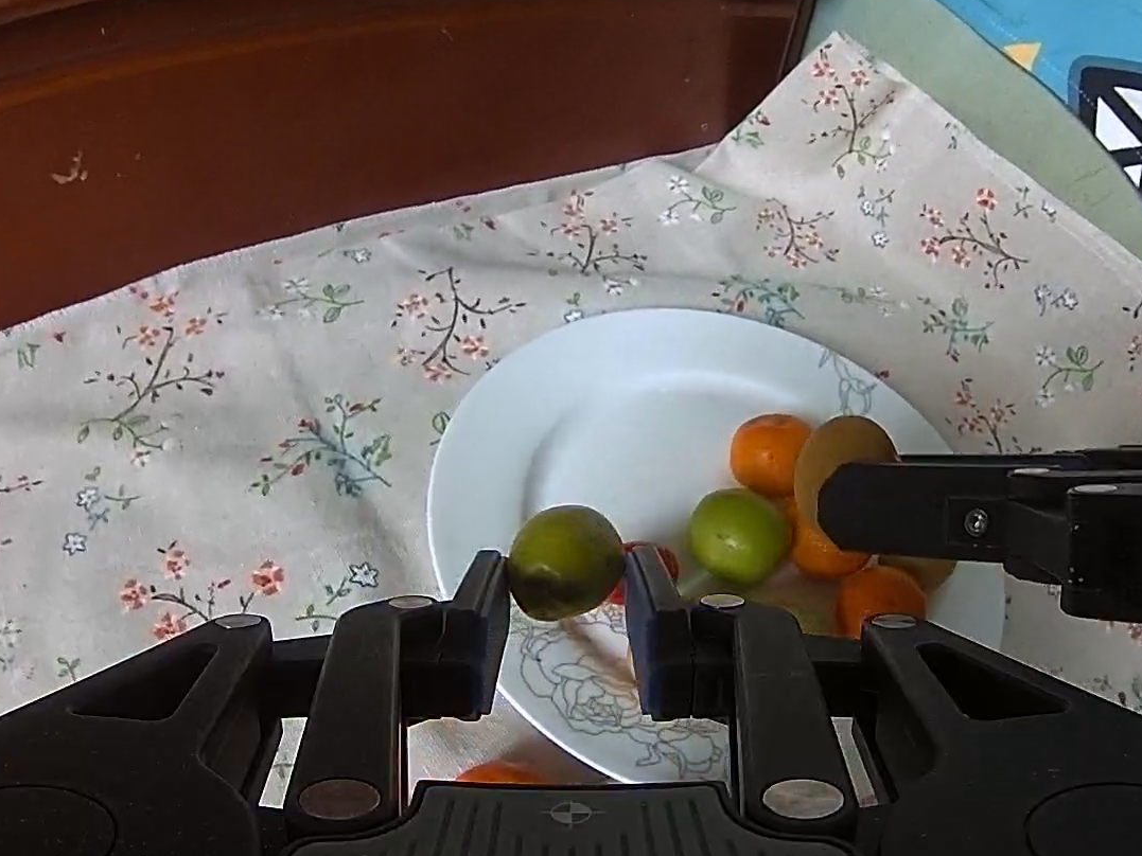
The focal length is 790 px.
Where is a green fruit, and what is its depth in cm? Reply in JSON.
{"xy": [565, 559], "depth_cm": 14.7}
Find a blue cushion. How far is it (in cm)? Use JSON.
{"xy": [1102, 49], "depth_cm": 28.1}
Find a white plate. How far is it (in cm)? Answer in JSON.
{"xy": [594, 410], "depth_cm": 29.4}
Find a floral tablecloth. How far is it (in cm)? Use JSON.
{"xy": [146, 410], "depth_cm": 26.3}
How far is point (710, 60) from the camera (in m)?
0.392
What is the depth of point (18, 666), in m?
0.187
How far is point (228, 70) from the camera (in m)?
0.260
